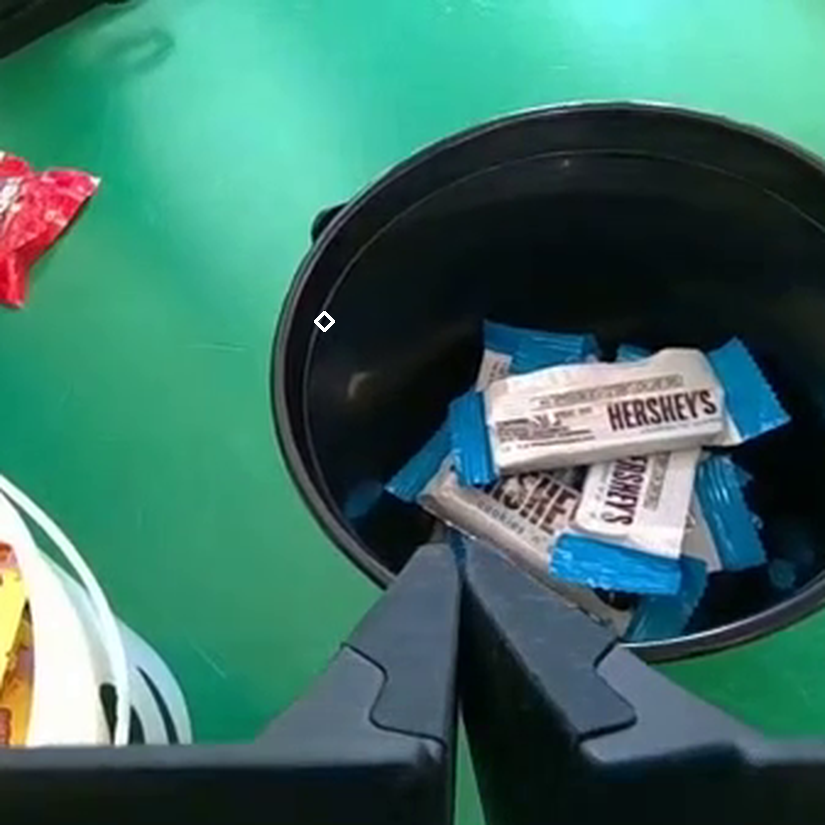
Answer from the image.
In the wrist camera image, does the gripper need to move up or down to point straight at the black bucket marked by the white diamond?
Up
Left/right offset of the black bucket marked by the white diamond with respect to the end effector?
27 mm left
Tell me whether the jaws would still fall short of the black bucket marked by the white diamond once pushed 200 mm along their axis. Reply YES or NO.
NO
